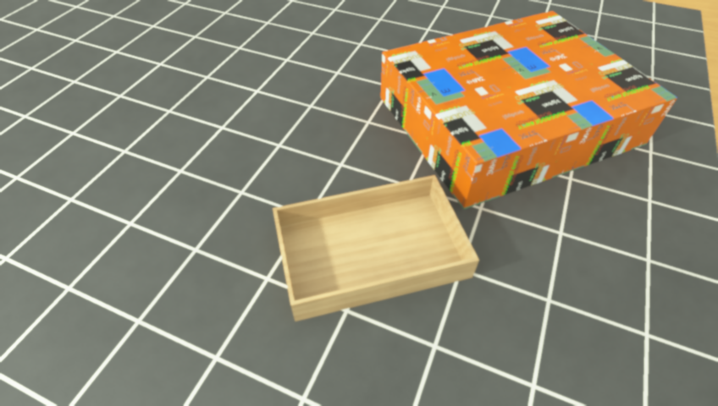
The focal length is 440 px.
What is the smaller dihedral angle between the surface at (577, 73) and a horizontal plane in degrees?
0 degrees
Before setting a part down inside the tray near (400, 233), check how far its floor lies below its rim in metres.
0.019 m
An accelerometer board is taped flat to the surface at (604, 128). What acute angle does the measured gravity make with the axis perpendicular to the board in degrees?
90 degrees
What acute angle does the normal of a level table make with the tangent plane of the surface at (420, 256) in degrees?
90 degrees
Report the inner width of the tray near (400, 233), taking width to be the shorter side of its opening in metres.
0.072 m
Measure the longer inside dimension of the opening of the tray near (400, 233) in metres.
0.116 m
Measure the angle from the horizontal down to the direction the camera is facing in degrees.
50 degrees
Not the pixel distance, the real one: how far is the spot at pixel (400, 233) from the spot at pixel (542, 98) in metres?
0.154 m
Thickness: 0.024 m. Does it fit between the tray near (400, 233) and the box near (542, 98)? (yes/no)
no
